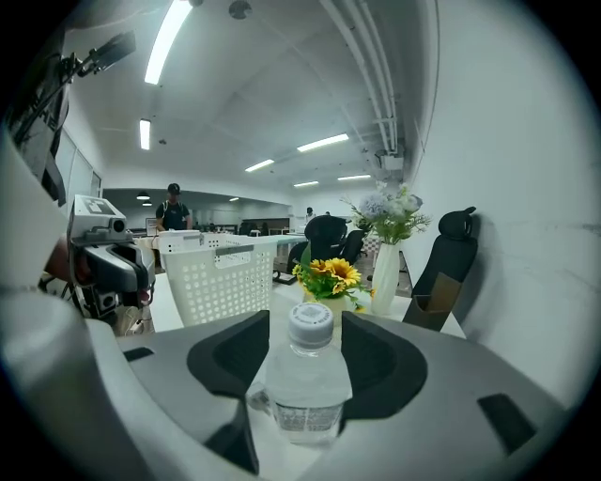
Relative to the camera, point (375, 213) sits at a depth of 29 cm.
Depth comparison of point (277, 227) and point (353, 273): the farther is point (277, 227).
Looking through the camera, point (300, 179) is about 610 cm away.
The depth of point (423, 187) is 184 cm.
